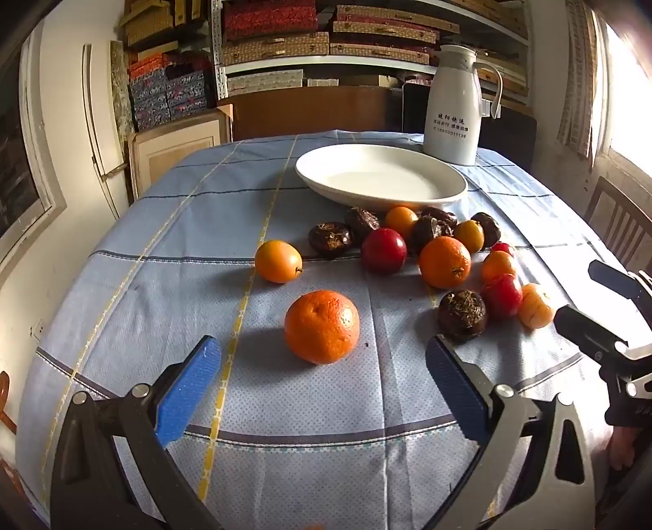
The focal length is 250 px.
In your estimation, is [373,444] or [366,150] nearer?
[373,444]

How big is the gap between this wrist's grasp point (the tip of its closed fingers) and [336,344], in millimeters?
13

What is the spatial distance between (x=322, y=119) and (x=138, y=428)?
52.67 inches

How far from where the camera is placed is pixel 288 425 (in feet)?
0.410

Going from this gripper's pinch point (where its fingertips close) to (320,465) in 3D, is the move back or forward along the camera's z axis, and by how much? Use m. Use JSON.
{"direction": "back", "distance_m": 0.025}

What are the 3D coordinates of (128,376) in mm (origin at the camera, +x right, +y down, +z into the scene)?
(-152, 85, 139)

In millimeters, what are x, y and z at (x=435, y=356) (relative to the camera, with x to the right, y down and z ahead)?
(50, 39, 97)

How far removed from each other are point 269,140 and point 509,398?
0.723 metres

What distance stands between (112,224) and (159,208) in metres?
1.126

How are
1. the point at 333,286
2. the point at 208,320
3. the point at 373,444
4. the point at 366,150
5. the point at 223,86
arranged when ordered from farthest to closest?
the point at 223,86, the point at 366,150, the point at 333,286, the point at 208,320, the point at 373,444

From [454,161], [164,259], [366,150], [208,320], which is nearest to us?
[208,320]

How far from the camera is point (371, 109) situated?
42.85 inches

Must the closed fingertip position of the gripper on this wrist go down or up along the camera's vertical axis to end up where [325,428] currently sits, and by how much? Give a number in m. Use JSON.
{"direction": "down", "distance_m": 0.057}

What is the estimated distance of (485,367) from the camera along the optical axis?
14.3 cm

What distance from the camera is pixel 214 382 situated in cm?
14.4

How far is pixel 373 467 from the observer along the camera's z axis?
0.335 ft

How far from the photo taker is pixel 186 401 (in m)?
0.073

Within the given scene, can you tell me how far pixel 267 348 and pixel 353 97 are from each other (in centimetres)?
129.3

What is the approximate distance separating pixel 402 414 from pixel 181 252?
0.880 feet

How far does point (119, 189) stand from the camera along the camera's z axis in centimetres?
102.5

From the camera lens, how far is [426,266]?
197mm

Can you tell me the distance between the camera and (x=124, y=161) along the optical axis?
3.345ft

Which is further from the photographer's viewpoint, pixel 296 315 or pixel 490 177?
pixel 490 177

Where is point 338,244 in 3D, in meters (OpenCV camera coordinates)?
(0.014, -0.022, 0.227)

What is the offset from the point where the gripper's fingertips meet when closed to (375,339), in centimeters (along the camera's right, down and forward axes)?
(3.8, 1.6, 4.0)

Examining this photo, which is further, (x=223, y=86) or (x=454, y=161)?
(x=223, y=86)

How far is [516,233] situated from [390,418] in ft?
1.012
